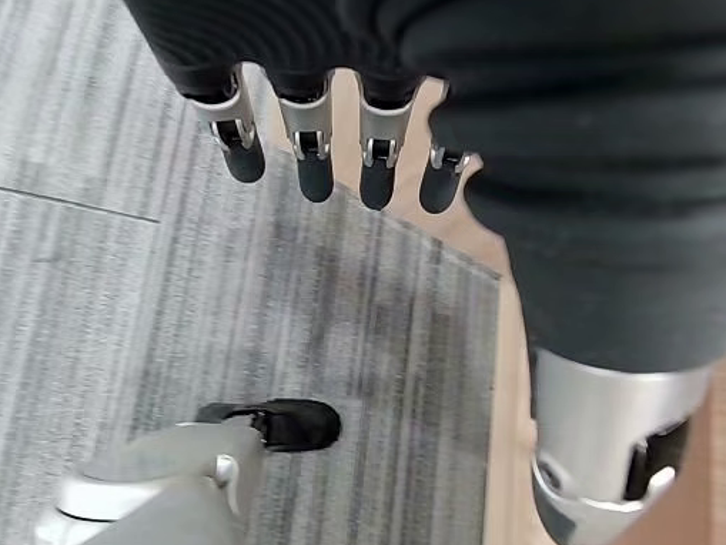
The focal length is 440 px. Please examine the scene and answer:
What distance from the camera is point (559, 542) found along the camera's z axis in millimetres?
86

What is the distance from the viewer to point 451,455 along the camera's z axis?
0.55m

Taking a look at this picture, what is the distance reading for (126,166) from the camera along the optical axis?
50.6cm

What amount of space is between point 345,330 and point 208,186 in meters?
0.24

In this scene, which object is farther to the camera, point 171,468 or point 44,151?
point 44,151

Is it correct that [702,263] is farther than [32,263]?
No

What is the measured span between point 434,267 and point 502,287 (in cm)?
10.4

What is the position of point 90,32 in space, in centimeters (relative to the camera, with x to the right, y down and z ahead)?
(-31.7, -27.8, 52.5)

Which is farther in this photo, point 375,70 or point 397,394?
point 397,394

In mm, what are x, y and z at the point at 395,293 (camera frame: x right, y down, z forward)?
(42, 27, 580)

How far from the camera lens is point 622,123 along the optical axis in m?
0.05

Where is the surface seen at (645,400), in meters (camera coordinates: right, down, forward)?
(0.039, 0.018, 0.062)

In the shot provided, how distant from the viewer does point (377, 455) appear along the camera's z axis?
20.64 inches

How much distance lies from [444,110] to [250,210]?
506mm

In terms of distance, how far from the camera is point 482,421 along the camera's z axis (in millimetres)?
576

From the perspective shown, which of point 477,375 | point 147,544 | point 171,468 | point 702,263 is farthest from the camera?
point 477,375

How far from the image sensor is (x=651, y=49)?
44mm

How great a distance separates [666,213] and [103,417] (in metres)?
0.53

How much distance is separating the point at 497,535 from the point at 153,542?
0.50 metres

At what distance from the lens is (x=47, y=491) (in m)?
0.42

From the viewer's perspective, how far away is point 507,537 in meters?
0.51

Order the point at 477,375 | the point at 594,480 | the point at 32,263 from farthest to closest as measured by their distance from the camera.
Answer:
the point at 477,375 > the point at 32,263 > the point at 594,480

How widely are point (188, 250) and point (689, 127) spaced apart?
20.47 inches
